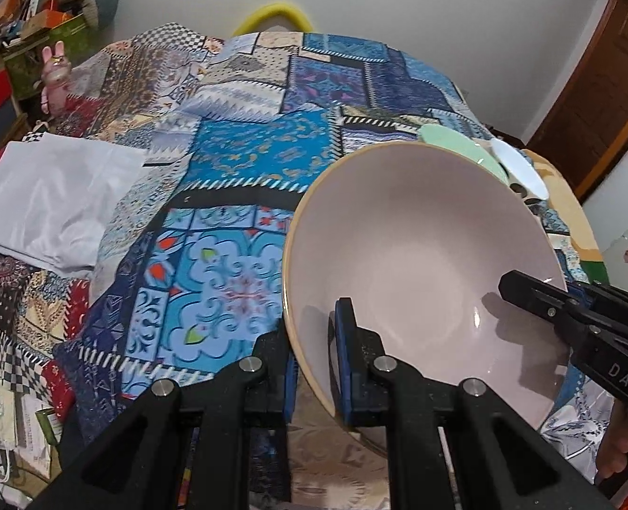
what depth is point (281, 482) at
(1) 10.6cm
(2) 7.2cm
(3) 15.8cm
Answer: 3
Camera-to-point (401, 16) range?
(1) 57.6cm
(2) 109.5cm
Answer: 2
What's farther from the viewpoint: point (89, 266) or point (132, 149)?
(1) point (89, 266)
(2) point (132, 149)
Answer: 2
